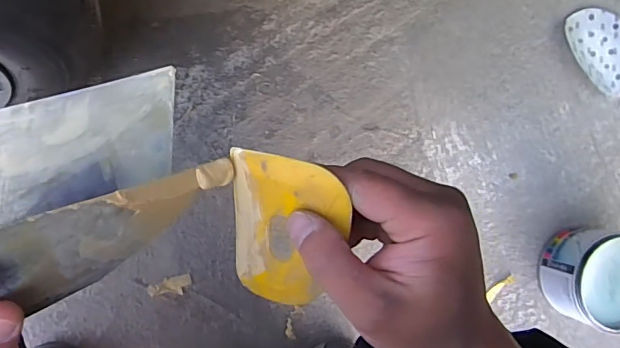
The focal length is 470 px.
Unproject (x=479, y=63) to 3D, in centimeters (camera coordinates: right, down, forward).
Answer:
(27.4, -18.0, 77.6)

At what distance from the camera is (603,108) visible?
808mm

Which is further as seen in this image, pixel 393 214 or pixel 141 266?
pixel 141 266

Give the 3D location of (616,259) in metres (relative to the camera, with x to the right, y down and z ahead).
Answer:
(0.469, 0.130, 0.737)

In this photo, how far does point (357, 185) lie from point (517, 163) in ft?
2.10

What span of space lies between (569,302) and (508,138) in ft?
0.89

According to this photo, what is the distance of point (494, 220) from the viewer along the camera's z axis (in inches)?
30.93

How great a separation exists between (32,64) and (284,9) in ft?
1.35

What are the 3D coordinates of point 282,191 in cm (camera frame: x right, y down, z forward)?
(-1.4, 0.9, 24.8)

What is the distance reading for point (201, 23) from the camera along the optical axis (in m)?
0.70

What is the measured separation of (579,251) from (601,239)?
0.118 ft

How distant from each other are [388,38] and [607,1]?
1.265ft

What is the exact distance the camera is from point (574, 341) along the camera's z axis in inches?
32.16

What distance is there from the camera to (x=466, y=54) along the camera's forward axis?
2.518 ft

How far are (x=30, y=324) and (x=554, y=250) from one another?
0.81m

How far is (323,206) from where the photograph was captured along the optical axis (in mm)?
242

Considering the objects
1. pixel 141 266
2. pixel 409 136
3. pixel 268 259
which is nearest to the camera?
pixel 268 259

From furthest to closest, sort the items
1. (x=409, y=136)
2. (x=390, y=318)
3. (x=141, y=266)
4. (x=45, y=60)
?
1. (x=409, y=136)
2. (x=141, y=266)
3. (x=45, y=60)
4. (x=390, y=318)

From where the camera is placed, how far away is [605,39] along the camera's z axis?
0.80m

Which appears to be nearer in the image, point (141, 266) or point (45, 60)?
point (45, 60)

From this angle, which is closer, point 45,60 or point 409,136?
point 45,60

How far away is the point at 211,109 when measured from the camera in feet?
2.30

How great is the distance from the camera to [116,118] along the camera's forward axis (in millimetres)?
228
